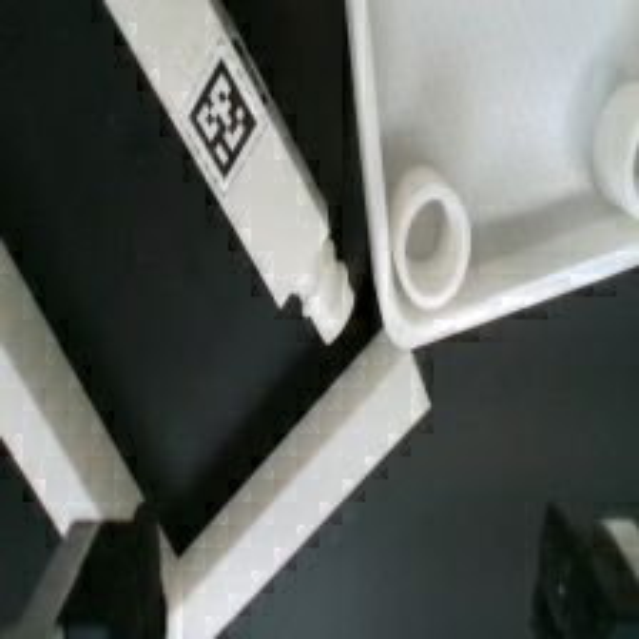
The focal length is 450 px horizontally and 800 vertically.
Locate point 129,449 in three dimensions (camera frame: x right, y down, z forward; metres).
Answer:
(-0.107, 0.042, 0.248)

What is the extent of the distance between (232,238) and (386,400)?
0.09 meters

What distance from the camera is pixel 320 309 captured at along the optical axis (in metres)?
0.21

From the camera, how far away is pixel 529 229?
0.761ft

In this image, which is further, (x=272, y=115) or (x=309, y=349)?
(x=309, y=349)

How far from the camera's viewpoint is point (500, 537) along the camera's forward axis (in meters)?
0.27

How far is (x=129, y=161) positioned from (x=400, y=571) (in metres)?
0.20

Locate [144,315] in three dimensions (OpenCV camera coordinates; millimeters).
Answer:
(-93, 0, 233)

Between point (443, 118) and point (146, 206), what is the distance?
0.15 m

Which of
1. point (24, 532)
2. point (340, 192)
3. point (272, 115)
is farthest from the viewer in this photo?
point (24, 532)

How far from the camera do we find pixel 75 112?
21.2 cm

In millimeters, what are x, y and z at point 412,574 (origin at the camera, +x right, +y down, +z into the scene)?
(53, 89, 273)

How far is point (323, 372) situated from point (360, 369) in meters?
0.02

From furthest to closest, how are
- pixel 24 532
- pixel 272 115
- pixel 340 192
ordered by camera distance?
pixel 24 532
pixel 340 192
pixel 272 115

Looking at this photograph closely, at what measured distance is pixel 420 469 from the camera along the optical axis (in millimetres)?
258

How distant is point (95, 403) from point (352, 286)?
14.1 centimetres

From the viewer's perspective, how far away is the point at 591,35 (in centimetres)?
21.3

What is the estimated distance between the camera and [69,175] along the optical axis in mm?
218

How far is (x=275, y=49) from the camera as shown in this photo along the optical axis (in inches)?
8.24

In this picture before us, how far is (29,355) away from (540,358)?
0.26 m

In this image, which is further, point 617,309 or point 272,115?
point 617,309

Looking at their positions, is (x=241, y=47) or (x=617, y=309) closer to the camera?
(x=241, y=47)

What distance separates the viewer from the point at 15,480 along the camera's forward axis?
0.817 ft
